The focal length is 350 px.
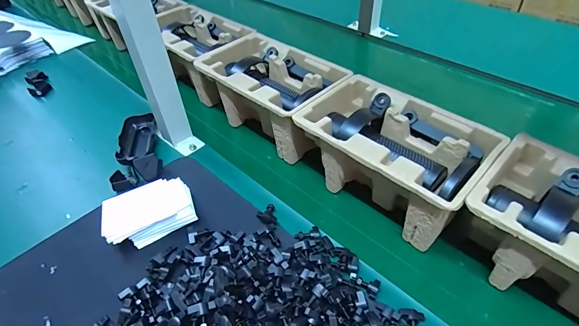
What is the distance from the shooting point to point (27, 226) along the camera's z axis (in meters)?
0.463

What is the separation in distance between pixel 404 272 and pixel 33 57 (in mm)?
912

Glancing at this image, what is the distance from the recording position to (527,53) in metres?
0.927

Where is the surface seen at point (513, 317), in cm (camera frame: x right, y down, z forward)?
(24.1, 16.6, 37.2)

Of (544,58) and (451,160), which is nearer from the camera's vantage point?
(451,160)

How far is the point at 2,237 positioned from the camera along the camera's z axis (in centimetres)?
45.0

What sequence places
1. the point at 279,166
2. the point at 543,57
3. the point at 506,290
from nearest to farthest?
the point at 506,290 < the point at 279,166 < the point at 543,57

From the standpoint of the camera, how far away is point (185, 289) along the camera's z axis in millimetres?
359

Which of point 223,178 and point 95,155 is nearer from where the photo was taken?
point 223,178

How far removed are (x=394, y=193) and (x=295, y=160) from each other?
16.2cm

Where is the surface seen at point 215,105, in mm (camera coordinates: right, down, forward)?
(-142, -111, 663)

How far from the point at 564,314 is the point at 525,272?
0.074 meters

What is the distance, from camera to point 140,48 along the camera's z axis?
503mm

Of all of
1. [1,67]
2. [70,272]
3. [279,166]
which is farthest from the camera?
[1,67]

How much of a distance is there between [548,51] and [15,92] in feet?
4.152

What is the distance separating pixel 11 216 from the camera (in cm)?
48.3

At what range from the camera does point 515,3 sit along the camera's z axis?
1348 mm

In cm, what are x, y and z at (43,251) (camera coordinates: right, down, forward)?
(-31.1, 11.2, 43.8)

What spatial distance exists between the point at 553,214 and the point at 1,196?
0.704 m

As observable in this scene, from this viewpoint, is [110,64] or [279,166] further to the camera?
[110,64]

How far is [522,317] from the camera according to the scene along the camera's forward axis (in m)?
0.368

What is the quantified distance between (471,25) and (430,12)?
0.120 meters

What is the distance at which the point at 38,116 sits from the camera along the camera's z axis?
0.673 metres
